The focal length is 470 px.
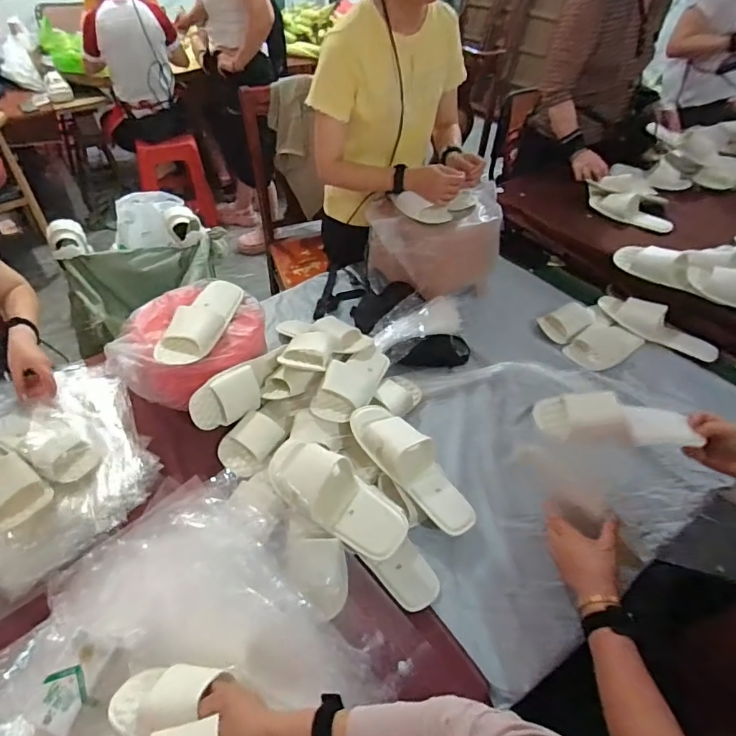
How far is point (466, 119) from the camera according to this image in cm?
190.8

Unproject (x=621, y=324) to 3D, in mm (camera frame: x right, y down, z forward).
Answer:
(580, -100, 1162)

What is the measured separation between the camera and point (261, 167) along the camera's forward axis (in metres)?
1.572

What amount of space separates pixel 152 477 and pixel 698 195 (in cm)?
157.7

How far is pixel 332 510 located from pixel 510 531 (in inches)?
11.91

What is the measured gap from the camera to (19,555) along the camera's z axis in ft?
2.294

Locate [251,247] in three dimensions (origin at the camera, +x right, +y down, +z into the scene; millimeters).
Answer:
(-560, -572, 2215)

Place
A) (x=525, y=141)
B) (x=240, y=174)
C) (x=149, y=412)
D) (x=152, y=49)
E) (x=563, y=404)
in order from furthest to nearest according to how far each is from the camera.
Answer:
(x=240, y=174)
(x=152, y=49)
(x=525, y=141)
(x=149, y=412)
(x=563, y=404)

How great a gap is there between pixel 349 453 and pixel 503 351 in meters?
0.489

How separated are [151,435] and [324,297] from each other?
0.525 meters

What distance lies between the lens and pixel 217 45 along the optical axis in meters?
1.657

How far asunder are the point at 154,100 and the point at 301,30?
3.036ft

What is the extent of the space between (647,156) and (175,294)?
1353 millimetres

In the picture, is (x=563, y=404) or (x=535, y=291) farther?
(x=535, y=291)

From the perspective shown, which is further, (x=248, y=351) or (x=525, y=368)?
(x=525, y=368)

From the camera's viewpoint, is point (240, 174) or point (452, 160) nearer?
point (452, 160)

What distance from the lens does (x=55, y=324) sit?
73.15 inches

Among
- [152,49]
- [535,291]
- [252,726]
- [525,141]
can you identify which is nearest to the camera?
[252,726]

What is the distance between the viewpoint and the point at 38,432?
799mm

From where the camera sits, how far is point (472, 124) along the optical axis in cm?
192.8

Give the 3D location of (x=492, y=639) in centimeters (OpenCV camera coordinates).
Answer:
(17.9, 39.8, 71.4)

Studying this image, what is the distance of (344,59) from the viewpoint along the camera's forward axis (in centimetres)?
100.6

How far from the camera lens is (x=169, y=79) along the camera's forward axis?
1913mm
